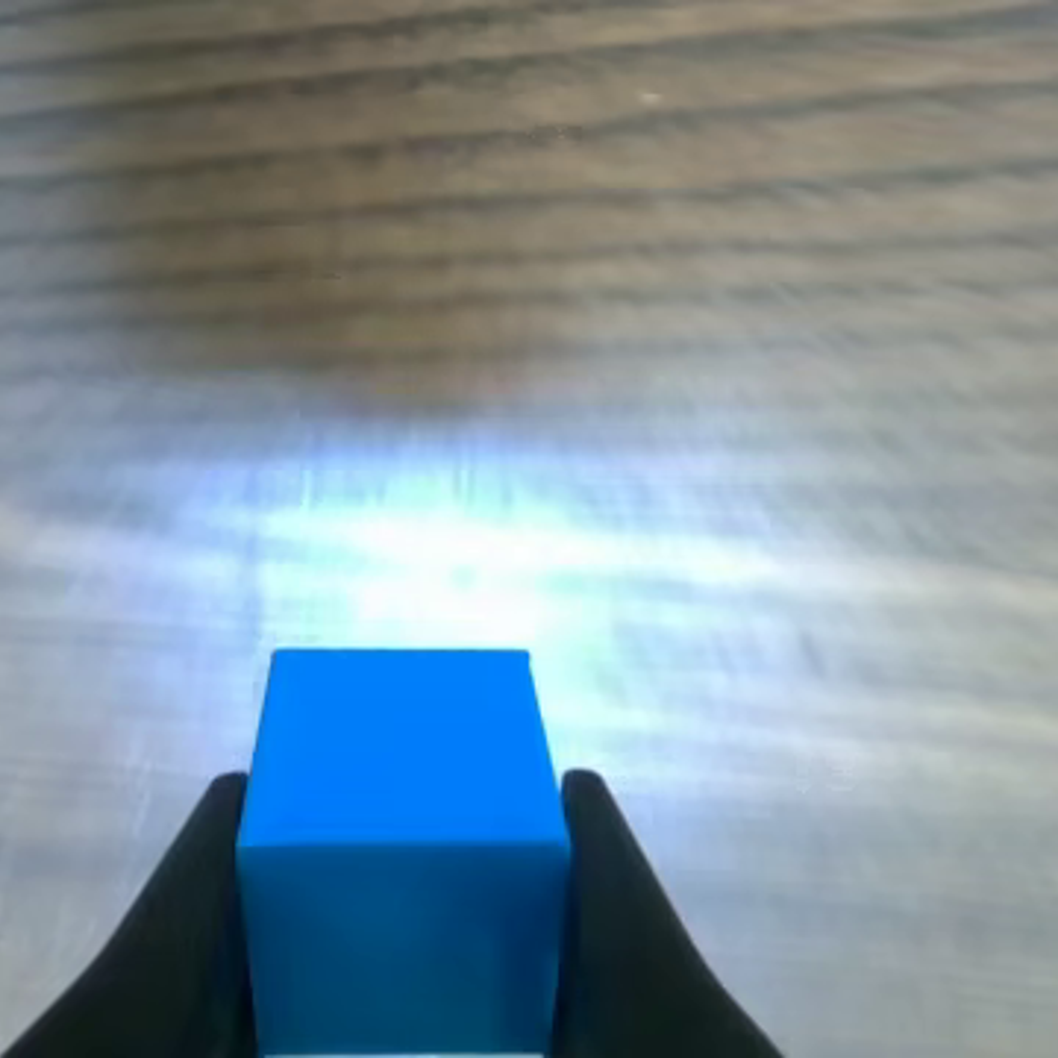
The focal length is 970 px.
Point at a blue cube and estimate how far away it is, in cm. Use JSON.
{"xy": [404, 839], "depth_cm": 7.6}
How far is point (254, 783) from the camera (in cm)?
8.1
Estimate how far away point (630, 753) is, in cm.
17.9
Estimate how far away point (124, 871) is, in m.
0.19
